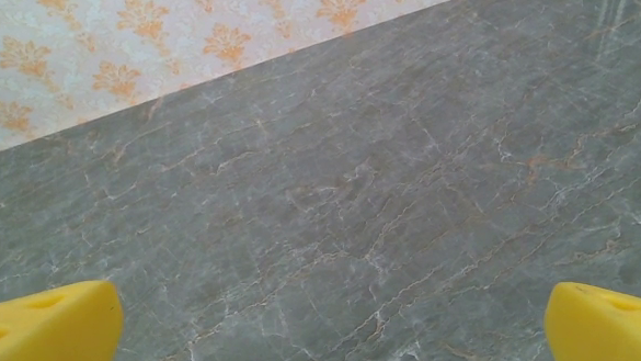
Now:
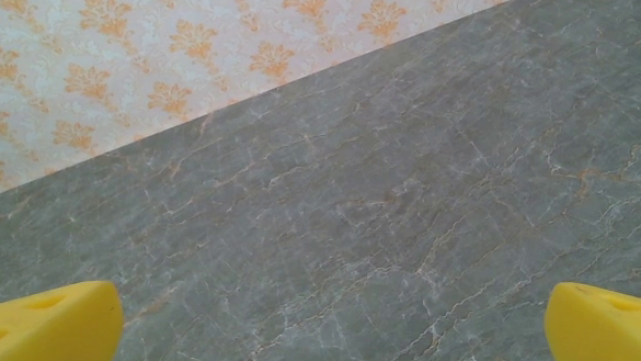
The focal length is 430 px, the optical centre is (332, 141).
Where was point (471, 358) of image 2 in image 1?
[415, 343]
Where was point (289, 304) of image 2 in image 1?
[231, 291]
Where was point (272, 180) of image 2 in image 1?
[221, 165]
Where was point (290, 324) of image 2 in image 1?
[231, 311]
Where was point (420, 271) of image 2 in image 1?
[367, 257]
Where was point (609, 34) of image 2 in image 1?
[561, 29]
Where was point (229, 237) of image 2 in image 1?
[172, 223]
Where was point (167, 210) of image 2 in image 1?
[107, 195]
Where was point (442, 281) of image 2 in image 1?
[389, 266]
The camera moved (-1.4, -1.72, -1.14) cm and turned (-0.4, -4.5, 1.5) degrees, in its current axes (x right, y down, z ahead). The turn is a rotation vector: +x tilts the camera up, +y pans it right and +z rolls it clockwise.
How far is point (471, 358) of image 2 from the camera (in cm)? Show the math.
In image 1: (415, 343)
Lens distortion: small
Corrected for the turn = (415, 343) rotated by (0.4, 4.5, -1.5) degrees = (456, 340)
Disparity in y = 340 - 358 = -18 px
Pixels from centre = 340 - 141 = 199 px
Depth = (focal length * move down - pixels from centre * move ahead) / disparity = (430 * (-1.72) - 199 * (-1.14)) / (-18) = (-739.6 - (-226.86)) / (-18) = -512.74 / (-18) = 28.5 cm
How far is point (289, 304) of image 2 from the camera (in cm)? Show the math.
In image 1: (231, 291)
Lens distortion: small
Corrected for the turn = (231, 291) rotated by (0.4, 4.5, -1.5) degrees = (270, 288)
Disparity in x = 270 - 289 = -19 px
Pixels from centre = 270 - 332 = -62 px
Depth = (focal length * move right - pixels from centre * move ahead) / disparity = (430 * (-1.4) - (-62) * (-1.14)) / (-19) = (-602 - 70.68) / (-19) = -672.68 / (-19) = 35.4 cm
